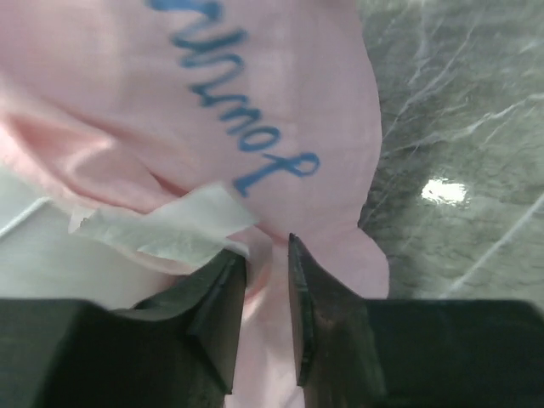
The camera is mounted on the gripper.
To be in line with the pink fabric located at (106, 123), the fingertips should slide 56 millimeters left.
